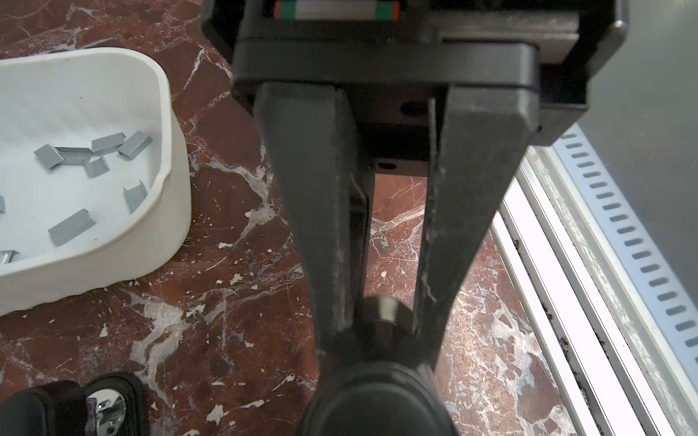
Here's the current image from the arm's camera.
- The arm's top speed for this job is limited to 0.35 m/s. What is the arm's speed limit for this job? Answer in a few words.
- 0.35 m/s
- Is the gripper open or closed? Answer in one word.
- Closed
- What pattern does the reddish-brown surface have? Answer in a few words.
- Marbled, with pale veins
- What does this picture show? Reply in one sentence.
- A black robot gripper holds a dark object above a reddish-brown marbled surface, with a white container of small grey metal pieces to the left and metal rails to the right.
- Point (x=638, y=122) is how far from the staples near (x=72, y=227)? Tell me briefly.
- Around 513 mm, point to point.
